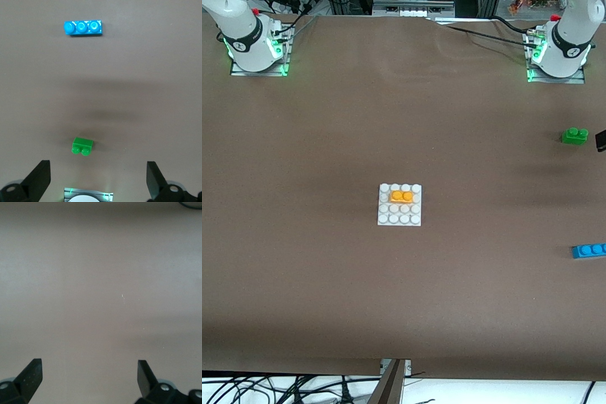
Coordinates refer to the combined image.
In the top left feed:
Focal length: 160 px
If I'm looking through this camera, how far away is the blue three-stud brick at (83, 28)?
Around 16.2 in
If I'm looking through this camera, how far away is the green two-stud brick at (83, 146)?
Around 20.8 in
If I'm looking through this camera, how far away is the surface at (32, 191)?
Around 4.7 in
If I'm looking through this camera, how far away is the surface at (196, 116)?
Around 19.9 in
If I'm looking through this camera, how far away is the surface at (106, 100)?
Around 20.3 in
